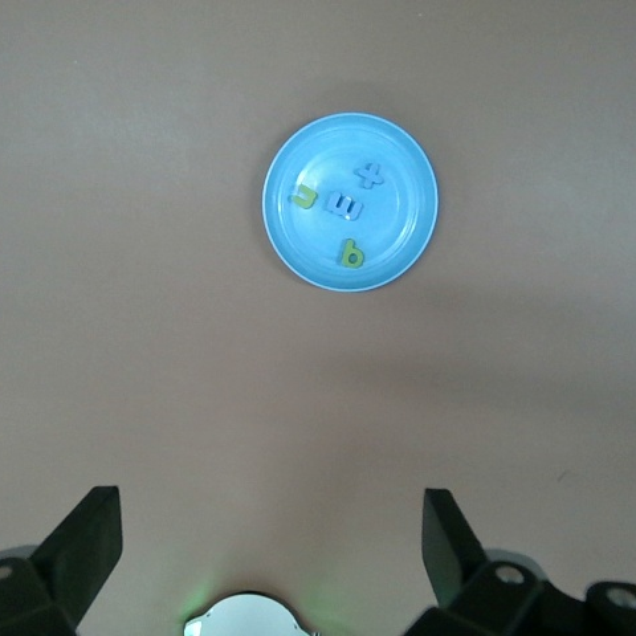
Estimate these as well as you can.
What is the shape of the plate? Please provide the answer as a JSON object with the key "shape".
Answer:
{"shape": "round"}
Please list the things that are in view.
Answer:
Plate, letter-shaped pieces, gripper fingers, pale rounded object, plain surface
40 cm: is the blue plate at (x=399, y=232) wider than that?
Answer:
no
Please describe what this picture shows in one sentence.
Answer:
The picture shows a blue plate holding four small letter-shaped pieces on a plain greyish-brown surface, with black gripper fingers and a pale rounded object visible at the bottom edge.
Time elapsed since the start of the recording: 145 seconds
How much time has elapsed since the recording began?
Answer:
The elapsed time is 145 seconds.
